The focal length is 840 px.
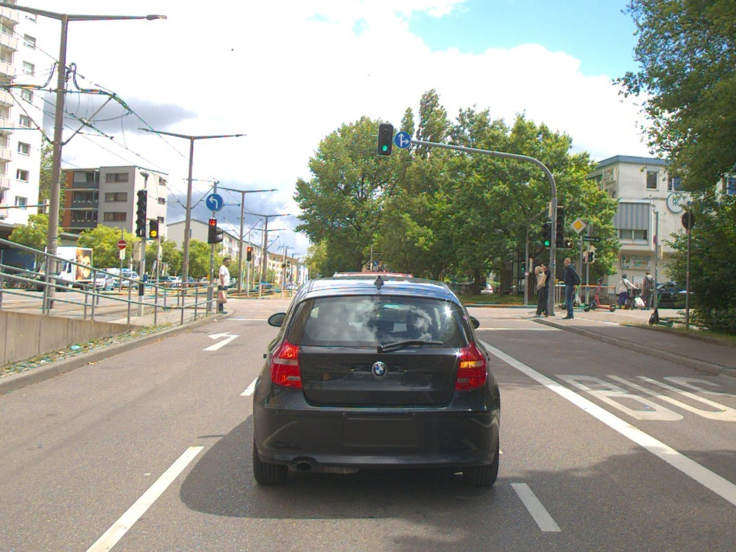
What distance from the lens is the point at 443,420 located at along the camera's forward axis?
207 inches

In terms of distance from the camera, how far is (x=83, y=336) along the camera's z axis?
14418 millimetres

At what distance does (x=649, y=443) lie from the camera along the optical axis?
24.5 feet

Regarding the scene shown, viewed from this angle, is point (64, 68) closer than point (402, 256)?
Yes

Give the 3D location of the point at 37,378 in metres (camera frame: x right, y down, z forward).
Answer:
(-4.22, 1.25, 10.90)

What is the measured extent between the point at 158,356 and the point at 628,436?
29.5 feet

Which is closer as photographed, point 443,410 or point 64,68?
point 443,410

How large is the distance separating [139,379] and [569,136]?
5373cm

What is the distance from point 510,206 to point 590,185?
5.98 m

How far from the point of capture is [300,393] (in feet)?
17.7

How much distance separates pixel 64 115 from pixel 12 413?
21959 mm

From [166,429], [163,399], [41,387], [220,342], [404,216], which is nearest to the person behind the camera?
[166,429]

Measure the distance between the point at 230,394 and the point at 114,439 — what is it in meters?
2.75

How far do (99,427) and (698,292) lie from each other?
59.1 feet

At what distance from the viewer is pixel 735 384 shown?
466 inches

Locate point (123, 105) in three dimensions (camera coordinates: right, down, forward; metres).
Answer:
(-8.61, -5.74, 29.82)

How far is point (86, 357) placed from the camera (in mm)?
12779

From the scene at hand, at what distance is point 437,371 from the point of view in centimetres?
533

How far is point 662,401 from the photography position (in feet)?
33.1

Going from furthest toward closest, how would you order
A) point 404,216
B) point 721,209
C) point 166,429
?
1. point 404,216
2. point 721,209
3. point 166,429

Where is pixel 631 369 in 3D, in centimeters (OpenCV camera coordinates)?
(425, 144, 1348)

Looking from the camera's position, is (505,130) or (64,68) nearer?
(64,68)

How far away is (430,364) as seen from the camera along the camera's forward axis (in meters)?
5.36
